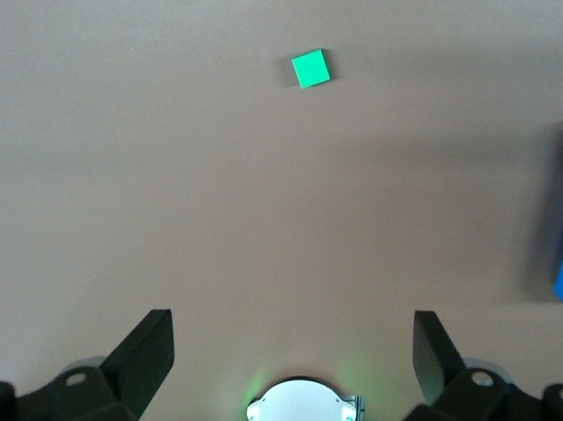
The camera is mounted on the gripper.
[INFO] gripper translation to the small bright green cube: right 0.0 cm, then up 16.5 cm, then forward 31.5 cm
